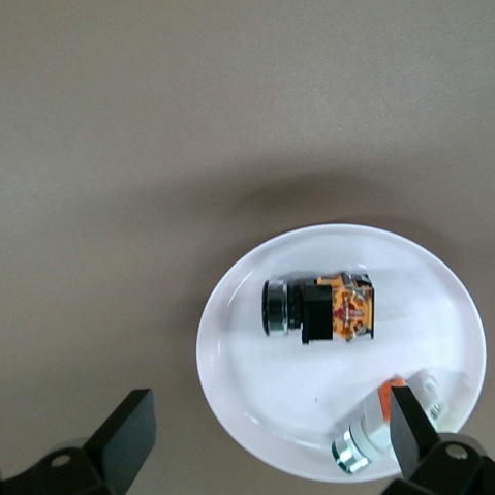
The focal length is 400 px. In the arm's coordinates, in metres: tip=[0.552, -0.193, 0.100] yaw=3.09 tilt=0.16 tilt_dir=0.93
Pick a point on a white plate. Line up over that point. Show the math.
White plate: pixel (282, 396)
Where the gripper would land: (289, 317)
Offset right in the image ≈ -0.010 m
Offset up in the image ≈ -0.076 m
Image right, in the arm's axes = (cos(yaw), sin(yaw)) = (cos(3.09), sin(3.09)) = (-0.999, 0.052)
Image up, in the arm's axes = (-sin(yaw), cos(yaw)) = (-0.052, -0.999)
Move = offset right × image right + offset up × image up = -0.010 × (-0.999, 0.052) + (-0.076) × (-0.052, -0.999) = (0.014, 0.075) m
Goal = tip + move = (0.552, -0.193) + (0.014, 0.075) = (0.566, -0.118) m
Distance to move = √(0.014² + 0.075²) = 0.076 m
Lined up before moving (within 0.02 m)? 0.076 ≥ 0.02, so no
